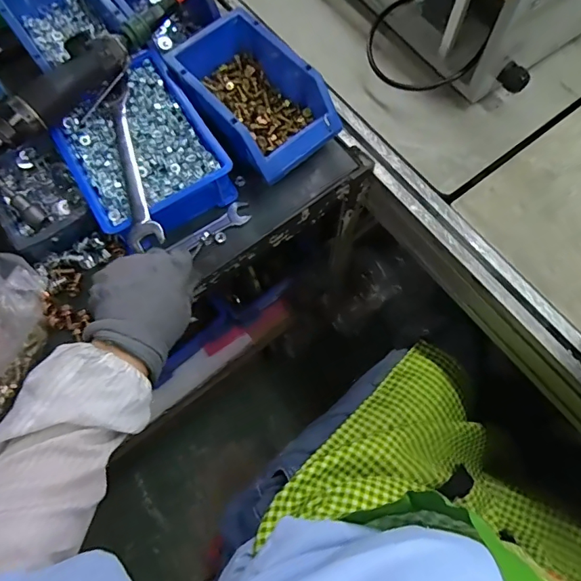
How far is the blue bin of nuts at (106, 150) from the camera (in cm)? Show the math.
Opposite edges: (133, 58), (232, 202)
True size ≈ 19.3 cm
Size in the image = √((232 − 133)² + (202 − 58)²) = 175 px
Focal length ≈ 470 px
Depth = focal length × true size / size in the image = 470 × 19.3 / 175 = 51.8 cm
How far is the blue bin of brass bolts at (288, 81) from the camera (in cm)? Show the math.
Opposite edges: (203, 28), (307, 158)
True size ≈ 18.9 cm
Size in the image = √((307 − 203)² + (158 − 28)²) = 166 px
Depth = focal length × true size / size in the image = 470 × 18.9 / 166 = 53.5 cm
